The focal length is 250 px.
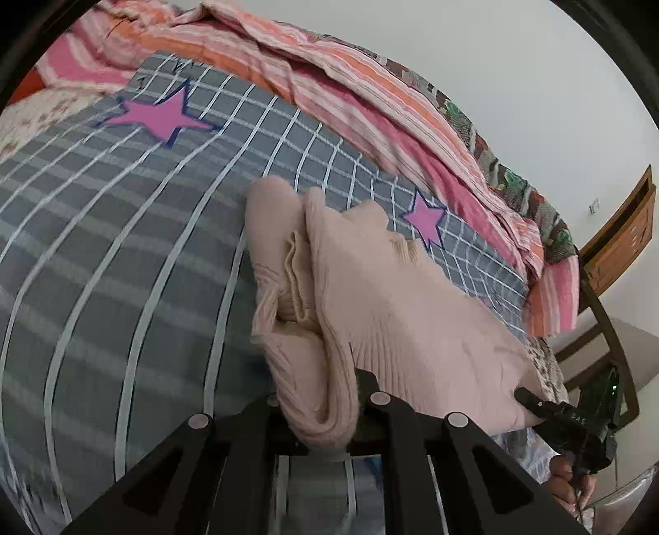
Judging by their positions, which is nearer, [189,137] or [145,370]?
[145,370]

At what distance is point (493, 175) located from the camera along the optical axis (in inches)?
21.67

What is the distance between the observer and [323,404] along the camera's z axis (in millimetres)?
86

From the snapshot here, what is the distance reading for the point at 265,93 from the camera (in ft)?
0.964

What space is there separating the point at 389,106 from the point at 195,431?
47.3 cm

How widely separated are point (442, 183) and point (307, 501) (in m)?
0.514

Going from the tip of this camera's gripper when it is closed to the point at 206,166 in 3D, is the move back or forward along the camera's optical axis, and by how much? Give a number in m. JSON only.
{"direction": "forward", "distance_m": 0.084}

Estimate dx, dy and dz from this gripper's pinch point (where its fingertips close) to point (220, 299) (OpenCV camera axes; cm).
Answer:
(-6.2, -2.7, 0.9)

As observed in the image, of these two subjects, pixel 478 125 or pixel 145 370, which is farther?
pixel 478 125

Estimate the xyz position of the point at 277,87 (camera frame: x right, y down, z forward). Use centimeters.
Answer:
(-7.9, -32.0, 30.8)

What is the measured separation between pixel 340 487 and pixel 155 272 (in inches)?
6.32

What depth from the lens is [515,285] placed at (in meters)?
0.536

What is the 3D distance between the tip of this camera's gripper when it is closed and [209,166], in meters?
0.215

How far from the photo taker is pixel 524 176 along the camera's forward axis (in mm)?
566

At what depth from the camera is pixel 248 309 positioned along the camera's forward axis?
0.148m

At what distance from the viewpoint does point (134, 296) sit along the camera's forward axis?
0.352 ft

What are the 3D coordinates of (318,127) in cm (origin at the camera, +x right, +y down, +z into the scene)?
(-1.3, -24.7, 33.6)

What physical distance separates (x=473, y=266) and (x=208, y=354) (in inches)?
20.83

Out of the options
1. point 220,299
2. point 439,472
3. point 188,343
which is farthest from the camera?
point 220,299

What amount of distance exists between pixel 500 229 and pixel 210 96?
0.661 metres

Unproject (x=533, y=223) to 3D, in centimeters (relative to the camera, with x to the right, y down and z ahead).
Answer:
(62.1, -19.0, 55.1)

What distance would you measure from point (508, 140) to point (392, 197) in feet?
1.711

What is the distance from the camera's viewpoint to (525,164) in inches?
21.28

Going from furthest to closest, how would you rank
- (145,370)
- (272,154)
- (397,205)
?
(397,205) → (272,154) → (145,370)

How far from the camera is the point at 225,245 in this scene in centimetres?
16.9

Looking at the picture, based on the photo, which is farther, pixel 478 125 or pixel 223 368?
pixel 478 125

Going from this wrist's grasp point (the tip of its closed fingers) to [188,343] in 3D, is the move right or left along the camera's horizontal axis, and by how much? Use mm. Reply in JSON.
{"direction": "left", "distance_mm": 70}
